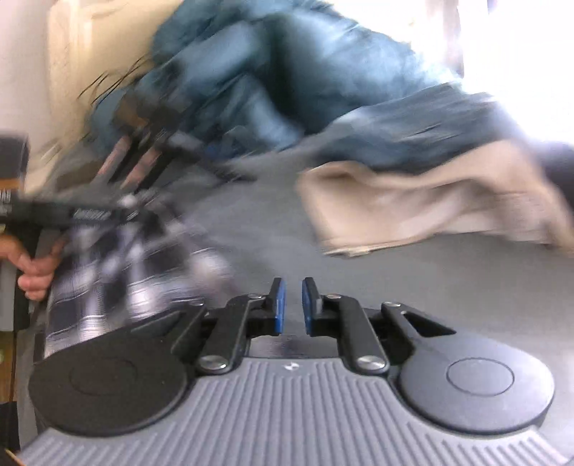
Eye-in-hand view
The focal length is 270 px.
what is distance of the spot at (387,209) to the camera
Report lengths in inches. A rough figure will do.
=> About 12in.
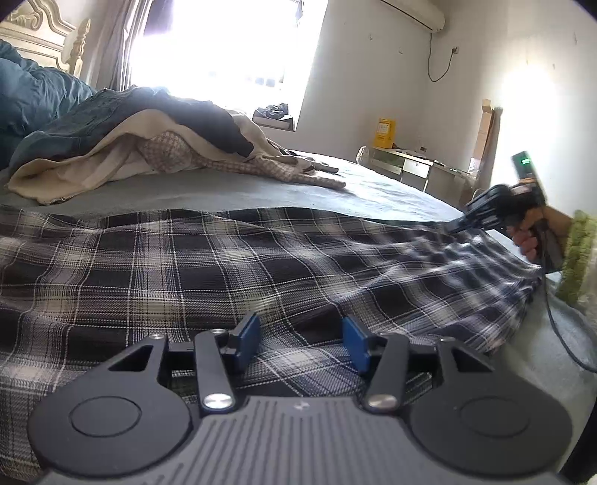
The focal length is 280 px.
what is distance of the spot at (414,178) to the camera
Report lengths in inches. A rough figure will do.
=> About 76in.
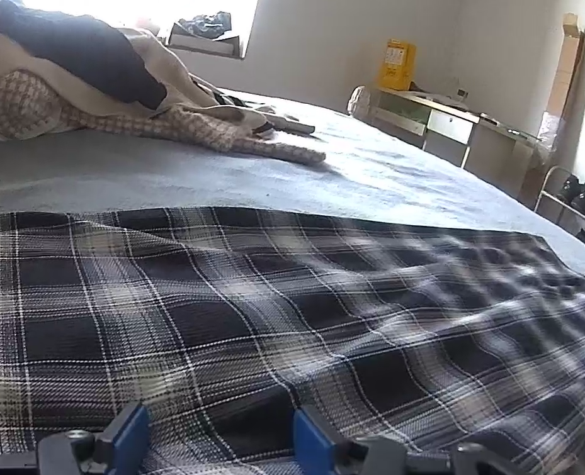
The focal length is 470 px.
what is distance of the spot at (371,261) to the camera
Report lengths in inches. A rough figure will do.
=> About 13in.
